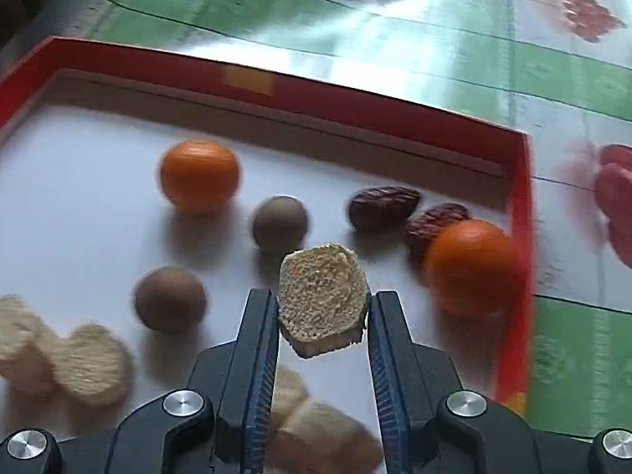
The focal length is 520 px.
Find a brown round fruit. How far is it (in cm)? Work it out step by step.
Position in the image: (170, 295)
Opposite edges: (157, 268), (182, 331)
Size in pixels = √((182 − 157)² + (331 − 268)²) = 68 px
Physical size ≈ 2.3 cm
Distance = focal length × physical size / size in pixels = 520 × 2.3 / 68 = 17.6 cm
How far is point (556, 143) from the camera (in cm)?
26.1
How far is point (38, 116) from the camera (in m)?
0.254
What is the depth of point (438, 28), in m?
0.331
